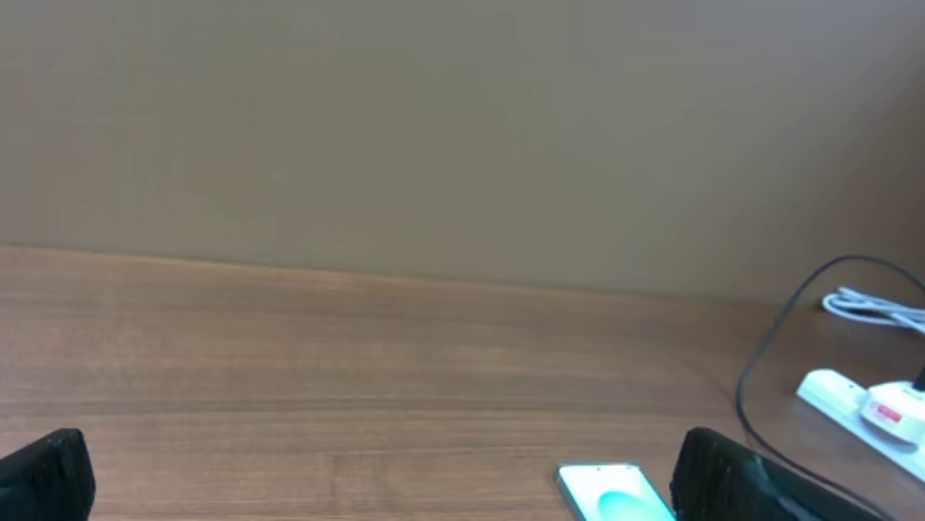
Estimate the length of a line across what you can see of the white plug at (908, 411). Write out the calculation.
True size ≈ 4.6 cm
Endpoints: (899, 439), (916, 390)
Size in pixels = √((916 - 899)² + (439 - 390)²) = 52 px
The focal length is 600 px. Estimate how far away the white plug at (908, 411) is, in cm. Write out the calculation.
Distance = focal length × true size / size in pixels = 600 × 4.6 / 52 = 53.1 cm
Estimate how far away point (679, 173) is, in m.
0.717
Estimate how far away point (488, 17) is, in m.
0.597
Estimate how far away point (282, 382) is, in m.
0.488
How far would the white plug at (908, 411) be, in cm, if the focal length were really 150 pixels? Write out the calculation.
Distance = focal length × true size / size in pixels = 150 × 4.6 / 52 = 13.3 cm
